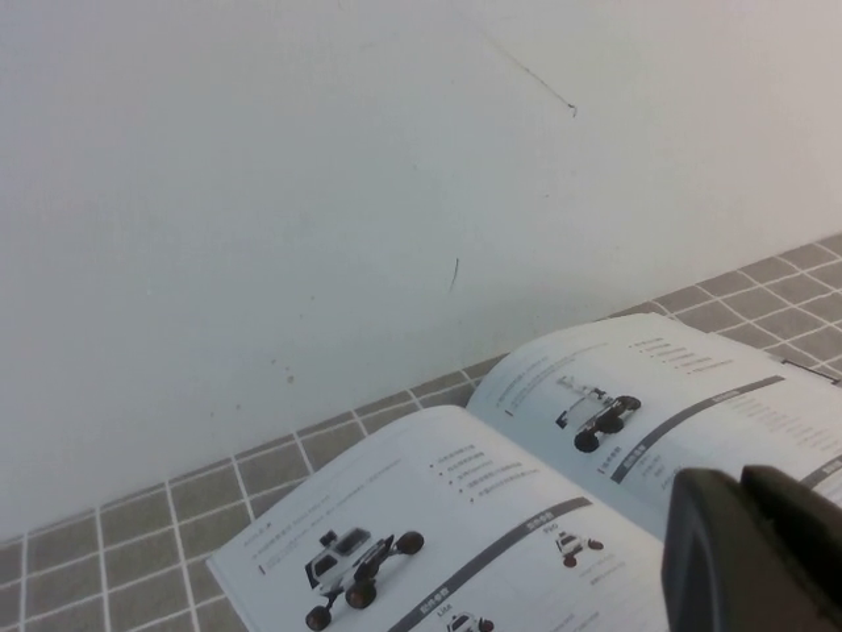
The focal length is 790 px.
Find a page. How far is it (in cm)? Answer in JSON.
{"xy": [471, 536], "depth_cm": 47.4}
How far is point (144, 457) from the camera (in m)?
0.597
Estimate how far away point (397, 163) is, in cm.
57.2
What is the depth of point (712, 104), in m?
0.663
